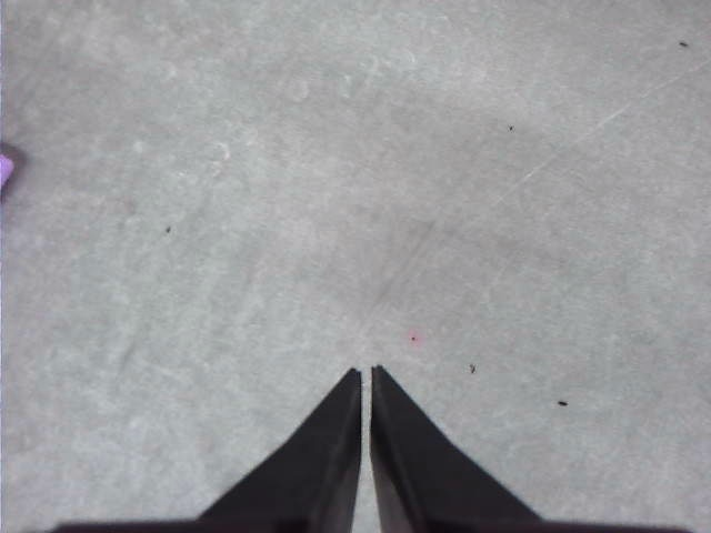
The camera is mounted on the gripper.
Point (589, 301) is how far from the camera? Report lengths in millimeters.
Around 297 mm.

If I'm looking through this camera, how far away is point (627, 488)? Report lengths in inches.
Estimated at 10.9 in.

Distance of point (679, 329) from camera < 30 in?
yes

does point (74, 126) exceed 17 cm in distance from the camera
yes

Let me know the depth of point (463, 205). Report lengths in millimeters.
306 mm or so.

